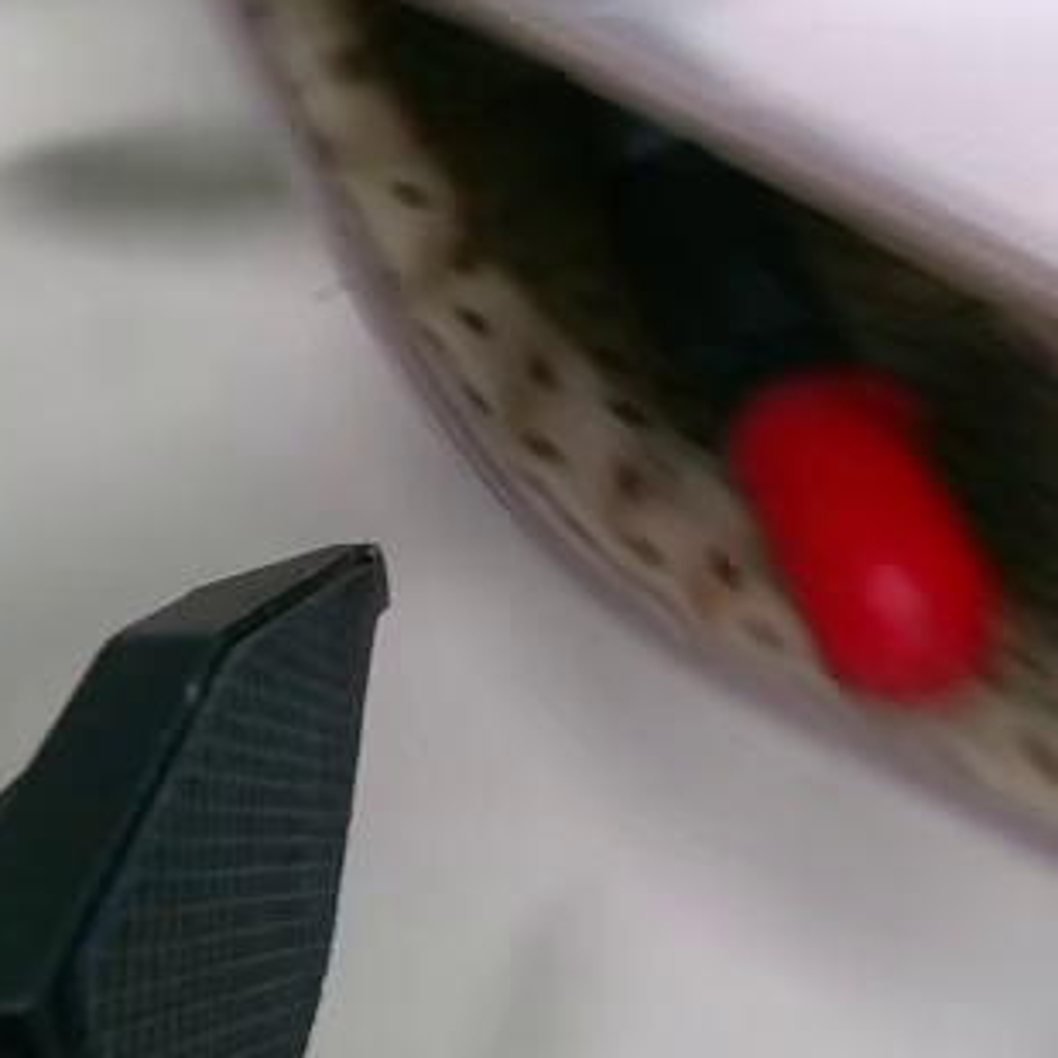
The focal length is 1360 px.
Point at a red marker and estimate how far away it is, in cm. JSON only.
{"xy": [871, 542], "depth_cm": 17.5}
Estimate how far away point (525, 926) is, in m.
0.18
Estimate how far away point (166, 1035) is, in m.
0.06
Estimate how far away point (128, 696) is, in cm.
7.1
